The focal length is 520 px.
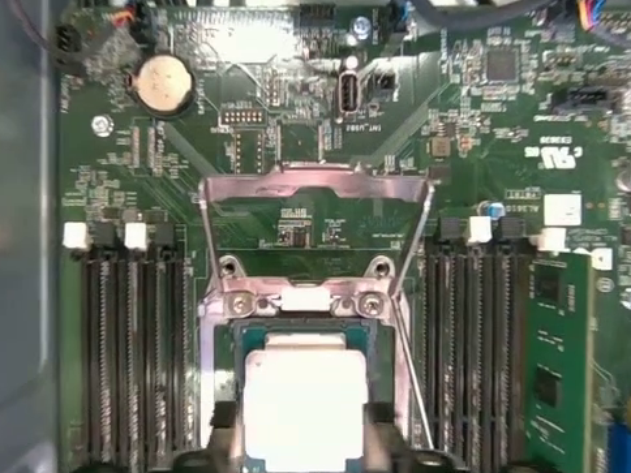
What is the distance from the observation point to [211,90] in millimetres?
186

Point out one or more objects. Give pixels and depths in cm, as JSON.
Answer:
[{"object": "cpu cover", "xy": [318, 179], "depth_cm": 18.9}, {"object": "green circuit board", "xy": [486, 138], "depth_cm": 19.3}]

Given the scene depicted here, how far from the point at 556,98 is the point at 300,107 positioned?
0.093 m

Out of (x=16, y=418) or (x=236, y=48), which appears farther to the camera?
(x=236, y=48)

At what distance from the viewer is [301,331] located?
0.604ft

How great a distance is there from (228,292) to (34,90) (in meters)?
0.097

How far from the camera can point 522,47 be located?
0.634 feet

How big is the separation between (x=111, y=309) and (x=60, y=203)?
43mm

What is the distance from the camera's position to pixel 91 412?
7.27 inches

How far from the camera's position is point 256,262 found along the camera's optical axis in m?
0.189

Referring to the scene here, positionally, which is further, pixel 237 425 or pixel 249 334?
pixel 249 334

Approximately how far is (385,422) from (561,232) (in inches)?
3.42

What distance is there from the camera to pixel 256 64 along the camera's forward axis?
186 millimetres

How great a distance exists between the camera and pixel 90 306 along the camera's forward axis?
183mm

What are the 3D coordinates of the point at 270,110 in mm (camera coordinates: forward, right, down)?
(187, -17, -46)

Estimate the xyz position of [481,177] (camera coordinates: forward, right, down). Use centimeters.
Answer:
(19.3, 6.0, -2.2)

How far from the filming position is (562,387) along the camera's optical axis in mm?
172
